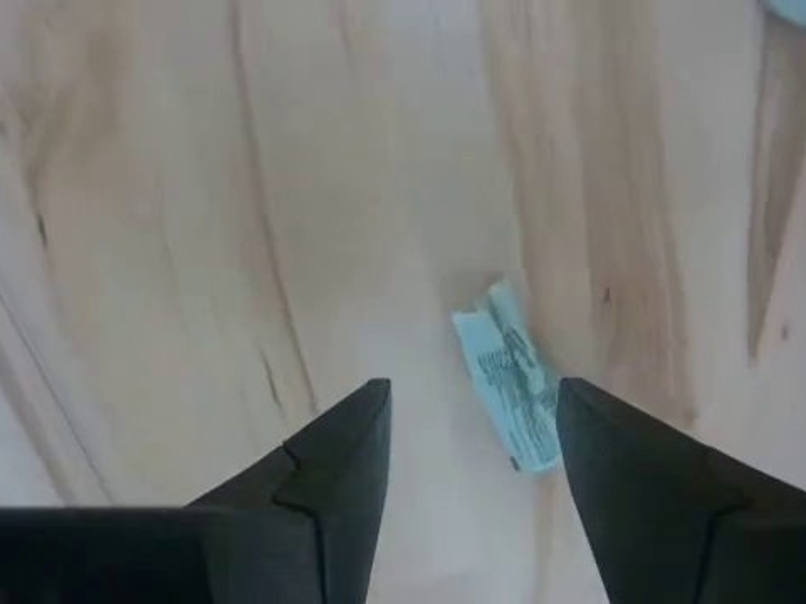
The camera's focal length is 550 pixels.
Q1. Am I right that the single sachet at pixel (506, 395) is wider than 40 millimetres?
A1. no

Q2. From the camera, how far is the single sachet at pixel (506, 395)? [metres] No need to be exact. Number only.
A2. 0.14

